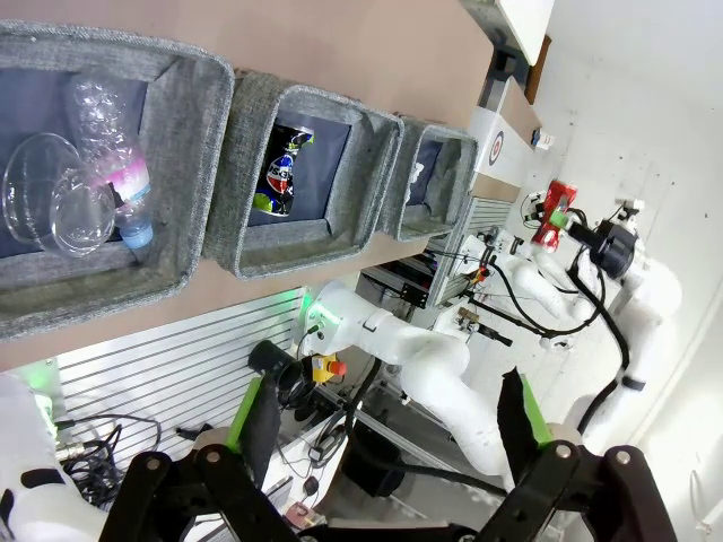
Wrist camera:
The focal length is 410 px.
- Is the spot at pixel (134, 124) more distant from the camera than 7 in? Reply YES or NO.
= YES
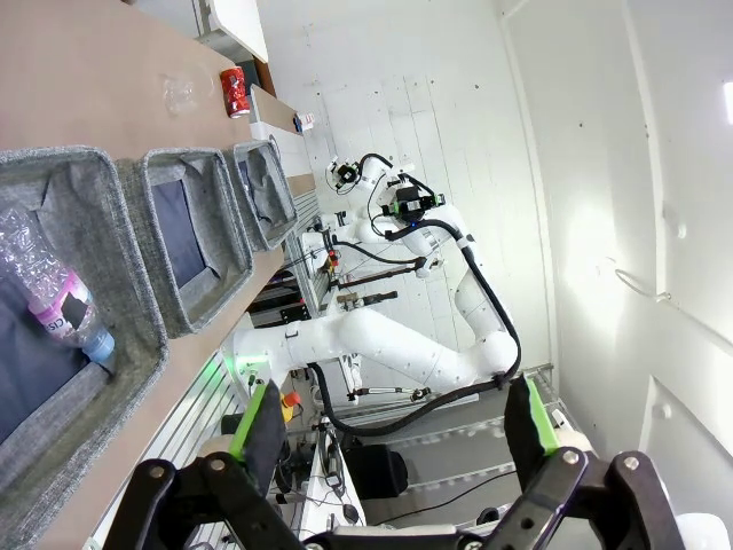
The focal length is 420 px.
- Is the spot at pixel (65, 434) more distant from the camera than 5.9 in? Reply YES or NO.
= YES
